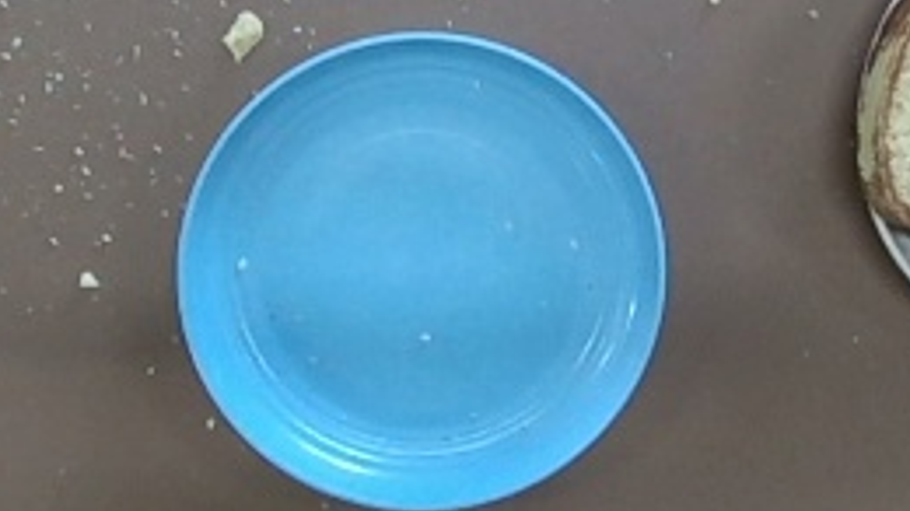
- Quick one: is the blue plate @ column 421, row 253 under 8 centimeters wide? Answer yes or no.
- no
- What's the camera depth reading for the blue plate @ column 421, row 253 (cm)? Answer in a sentence.
- Relative to the camera, the blue plate @ column 421, row 253 sits at a depth of 56.7 centimeters.
